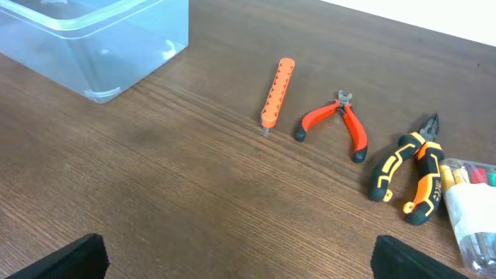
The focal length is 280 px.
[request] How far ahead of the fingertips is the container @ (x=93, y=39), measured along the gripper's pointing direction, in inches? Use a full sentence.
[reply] To be level with the container @ (x=93, y=39), the gripper must still advance 8.1 in.
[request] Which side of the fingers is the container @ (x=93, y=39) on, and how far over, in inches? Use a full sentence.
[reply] The sideways correction needed to align the end effector with the container @ (x=93, y=39) is 5.4 in left.
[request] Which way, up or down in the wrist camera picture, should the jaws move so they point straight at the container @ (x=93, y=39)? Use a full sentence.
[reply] Pointing the TCP at the container @ (x=93, y=39) means moving it in the image up.
